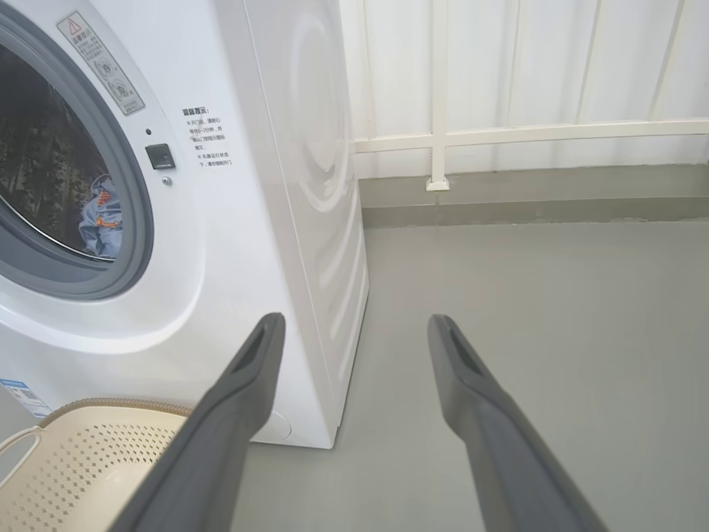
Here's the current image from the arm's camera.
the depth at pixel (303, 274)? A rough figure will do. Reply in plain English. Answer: Roughly 16 inches.
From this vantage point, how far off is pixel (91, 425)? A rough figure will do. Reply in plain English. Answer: I'd estimate 21 inches.
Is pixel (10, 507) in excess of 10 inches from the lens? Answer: yep
